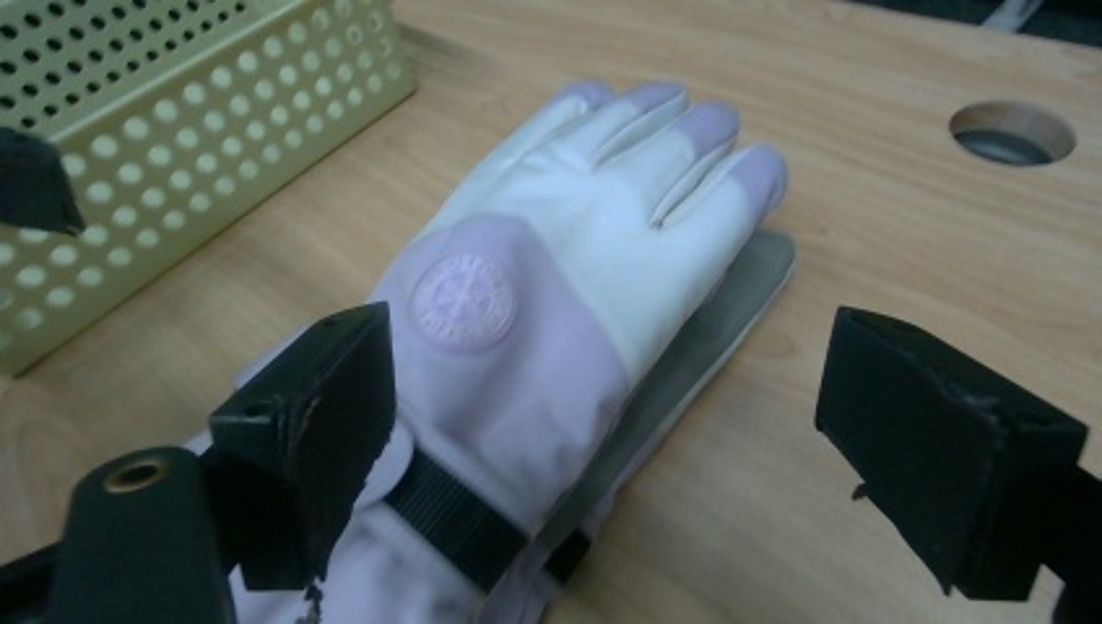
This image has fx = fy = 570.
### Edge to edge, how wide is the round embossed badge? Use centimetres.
Around 2.7 cm.

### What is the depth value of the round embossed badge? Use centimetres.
Around 15.5 cm.

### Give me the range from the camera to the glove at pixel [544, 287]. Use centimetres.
Around 16.2 cm.

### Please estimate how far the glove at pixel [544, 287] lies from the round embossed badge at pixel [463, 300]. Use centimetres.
Around 2.3 cm.

